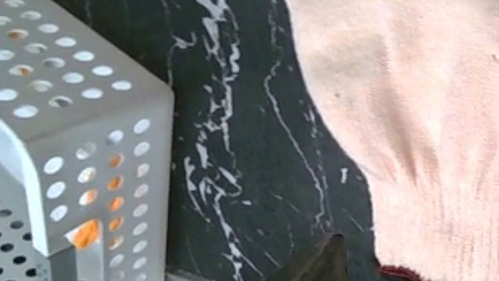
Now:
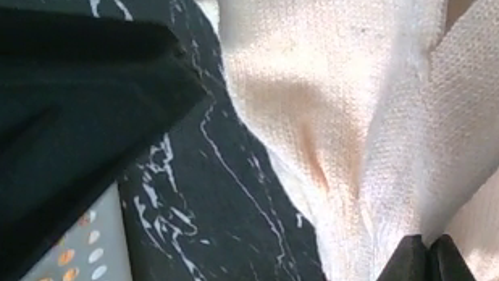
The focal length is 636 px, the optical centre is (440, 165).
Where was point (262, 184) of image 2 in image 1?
[313, 139]
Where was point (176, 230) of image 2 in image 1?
[220, 191]
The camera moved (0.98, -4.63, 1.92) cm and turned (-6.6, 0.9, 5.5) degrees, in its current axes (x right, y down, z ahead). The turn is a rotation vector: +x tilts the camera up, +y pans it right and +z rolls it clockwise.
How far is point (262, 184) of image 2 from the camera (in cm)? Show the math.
In image 1: (313, 139)
Lens distortion: small
With the camera's turn undone = (313, 139) rotated by (6.6, -0.9, -5.5) degrees = (296, 78)
Parallax in y = 78 - 184 = -106 px
Pixels from centre = 78 - 165 = -87 px
Depth = (focal length * move down - pixels from centre * move ahead) / parallax = (636 * (-4.63) - (-87) * 1.92) / (-106) = (-2944.68 - (-167.04)) / (-106) = -2777.64 / (-106) = 26.2 cm
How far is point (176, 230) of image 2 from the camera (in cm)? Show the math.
In image 1: (220, 191)
Lens distortion: small
With the camera's turn undone = (220, 191) rotated by (6.6, -0.9, -5.5) degrees = (209, 139)
Parallax in y = 139 - 230 = -91 px
Pixels from centre = 139 - 165 = -26 px
Depth = (focal length * move down - pixels from centre * move ahead) / parallax = (636 * (-4.63) - (-26) * 1.92) / (-91) = (-2944.68 - (-49.92)) / (-91) = -2894.76 / (-91) = 31.8 cm
